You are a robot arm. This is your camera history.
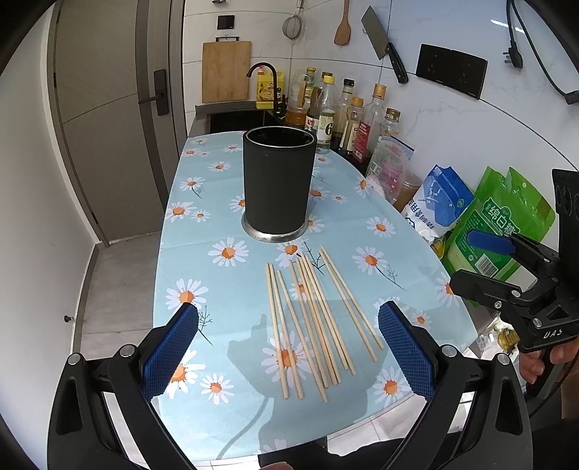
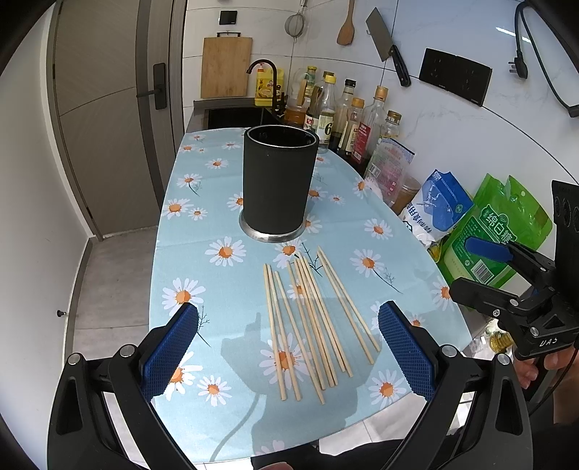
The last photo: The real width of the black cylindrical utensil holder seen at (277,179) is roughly ten centimetres.
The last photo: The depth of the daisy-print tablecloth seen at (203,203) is forty-one centimetres.
